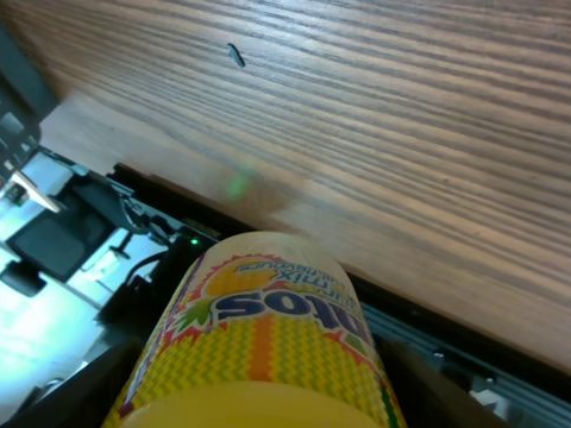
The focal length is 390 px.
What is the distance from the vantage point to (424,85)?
0.148 m

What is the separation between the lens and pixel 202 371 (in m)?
0.061

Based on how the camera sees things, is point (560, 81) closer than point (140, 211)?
Yes

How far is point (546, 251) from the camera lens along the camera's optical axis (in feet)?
0.616

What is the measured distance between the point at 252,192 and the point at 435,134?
0.537 feet

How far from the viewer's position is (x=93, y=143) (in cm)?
41.6

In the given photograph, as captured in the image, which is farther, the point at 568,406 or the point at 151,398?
the point at 568,406

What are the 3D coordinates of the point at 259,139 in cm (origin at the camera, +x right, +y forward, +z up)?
(-1.6, 23.7, 4.6)

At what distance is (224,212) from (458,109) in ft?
0.853

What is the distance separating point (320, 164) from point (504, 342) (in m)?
0.193

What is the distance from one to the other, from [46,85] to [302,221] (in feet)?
0.890

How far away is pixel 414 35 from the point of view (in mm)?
134

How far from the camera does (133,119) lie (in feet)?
1.007

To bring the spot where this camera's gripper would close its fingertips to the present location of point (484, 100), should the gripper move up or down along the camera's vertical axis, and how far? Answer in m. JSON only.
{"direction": "up", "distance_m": 0.075}

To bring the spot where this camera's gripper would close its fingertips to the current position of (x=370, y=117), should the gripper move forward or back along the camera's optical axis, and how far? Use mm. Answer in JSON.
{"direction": "forward", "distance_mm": 81}

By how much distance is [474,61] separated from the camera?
13.1 cm

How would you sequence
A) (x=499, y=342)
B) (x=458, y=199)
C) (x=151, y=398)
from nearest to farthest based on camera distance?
(x=151, y=398), (x=458, y=199), (x=499, y=342)

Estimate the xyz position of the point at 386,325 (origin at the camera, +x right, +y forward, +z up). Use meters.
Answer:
(0.083, 0.328, -0.093)

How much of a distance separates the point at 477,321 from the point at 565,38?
0.217 meters

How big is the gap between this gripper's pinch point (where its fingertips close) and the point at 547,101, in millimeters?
122

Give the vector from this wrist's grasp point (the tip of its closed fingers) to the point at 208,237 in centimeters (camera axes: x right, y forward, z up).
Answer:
(-6.5, 26.0, 1.3)

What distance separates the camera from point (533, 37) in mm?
117

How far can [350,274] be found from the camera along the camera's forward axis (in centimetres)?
32.9

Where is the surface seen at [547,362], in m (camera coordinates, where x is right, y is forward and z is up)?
(0.180, 0.275, -0.102)

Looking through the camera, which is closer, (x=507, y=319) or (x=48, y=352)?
(x=507, y=319)

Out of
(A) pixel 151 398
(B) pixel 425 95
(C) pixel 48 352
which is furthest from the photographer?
(C) pixel 48 352

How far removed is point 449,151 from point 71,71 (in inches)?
11.23
